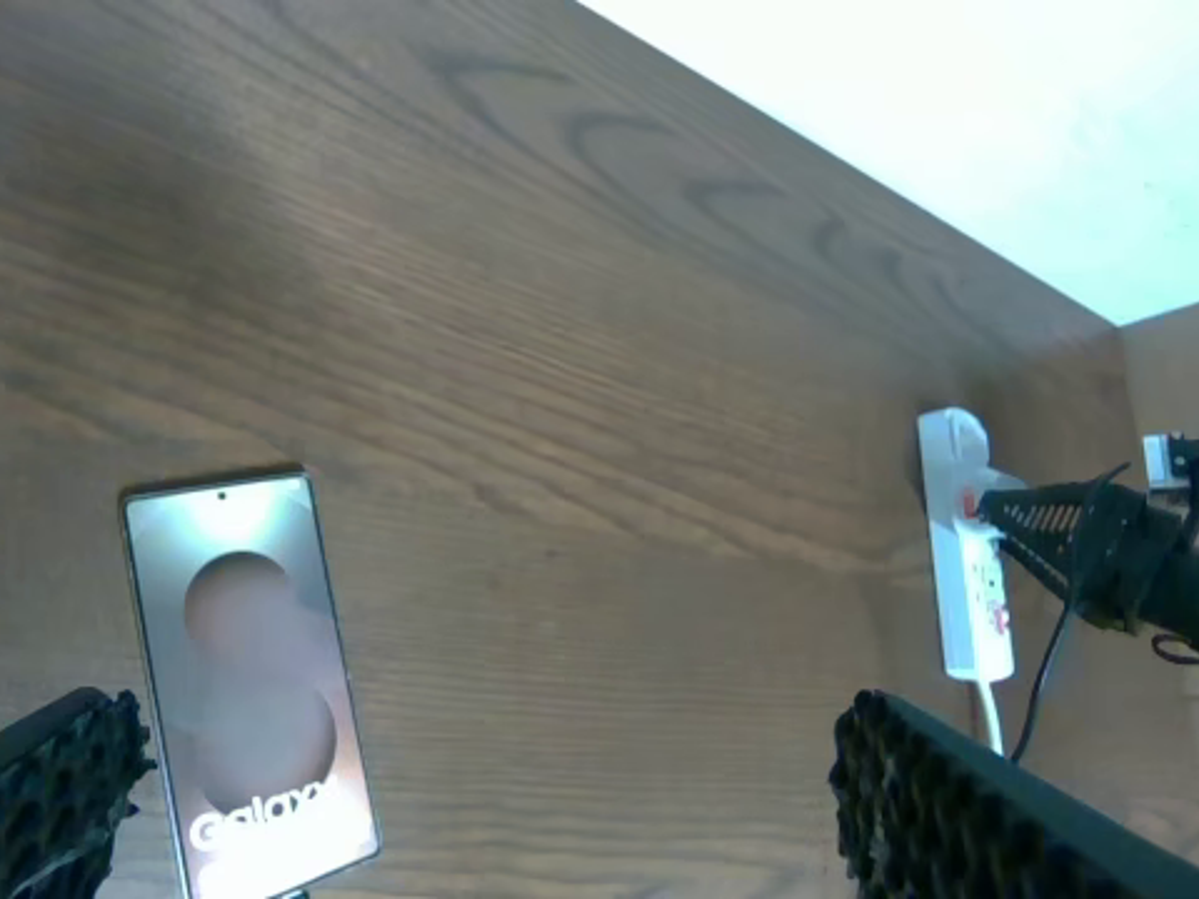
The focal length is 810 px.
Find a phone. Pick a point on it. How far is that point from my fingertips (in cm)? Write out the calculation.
Where the fingertips would meet: at (483, 738), depth ≈ 9.5 cm
Phone: at (266, 782), depth ≈ 31.9 cm
Forward = object depth - fingertip depth = 31.9 - 9.5 = 22.4 cm
Right of the fingertips ≈ -8.8 cm
Down from the fingertips ≈ 9.7 cm
Distance = √(forward² + right² + down²) = √(22.4² + (-8.8)² + 9.7²) = 25.9 cm
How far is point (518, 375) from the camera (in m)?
0.437
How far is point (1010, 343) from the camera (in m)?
0.778
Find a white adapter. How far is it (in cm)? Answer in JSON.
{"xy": [952, 440], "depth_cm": 62.2}
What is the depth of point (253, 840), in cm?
31.2
